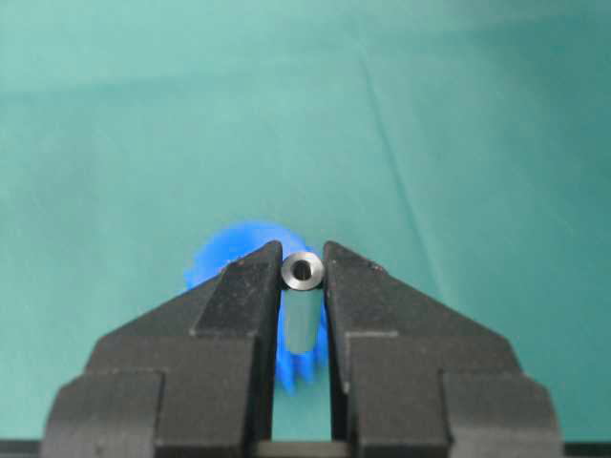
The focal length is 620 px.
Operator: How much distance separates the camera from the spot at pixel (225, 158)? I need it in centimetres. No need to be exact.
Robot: 33
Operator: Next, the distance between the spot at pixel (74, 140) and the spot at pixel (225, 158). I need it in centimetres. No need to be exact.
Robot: 8
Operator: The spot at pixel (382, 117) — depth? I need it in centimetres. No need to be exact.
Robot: 34
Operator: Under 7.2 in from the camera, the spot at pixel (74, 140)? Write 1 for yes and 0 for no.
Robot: 0
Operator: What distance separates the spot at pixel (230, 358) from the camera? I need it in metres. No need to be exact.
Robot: 0.09
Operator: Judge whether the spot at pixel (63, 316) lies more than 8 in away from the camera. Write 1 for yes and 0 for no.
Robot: 1
